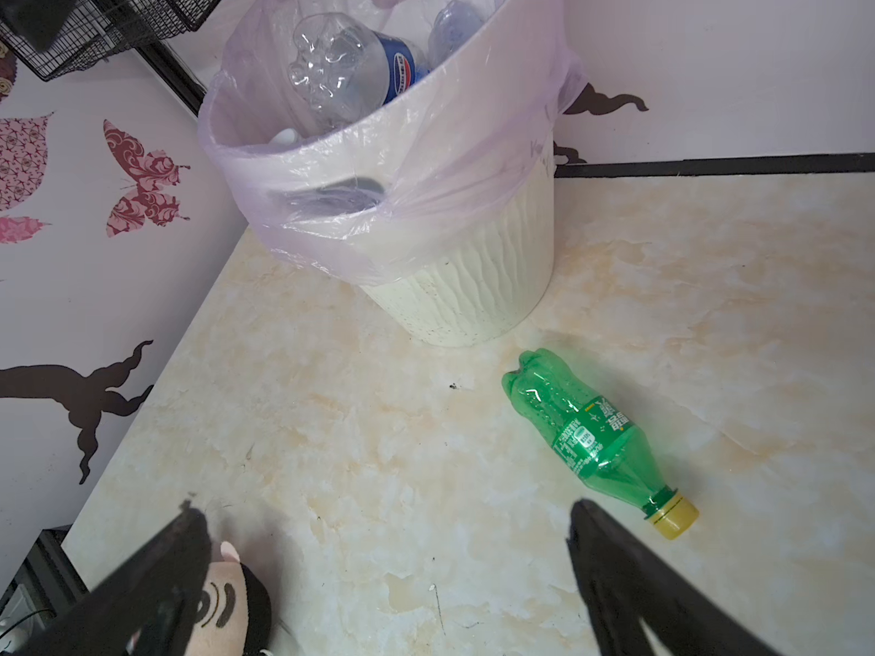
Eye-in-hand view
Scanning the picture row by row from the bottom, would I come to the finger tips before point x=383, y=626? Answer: No
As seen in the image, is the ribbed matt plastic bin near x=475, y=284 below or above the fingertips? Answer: Above
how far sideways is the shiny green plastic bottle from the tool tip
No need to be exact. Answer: Right 161mm
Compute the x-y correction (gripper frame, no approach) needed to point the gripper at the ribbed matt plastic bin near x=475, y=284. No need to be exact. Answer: Right 81mm, down 40mm
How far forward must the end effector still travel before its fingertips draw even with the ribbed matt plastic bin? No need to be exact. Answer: ~240mm
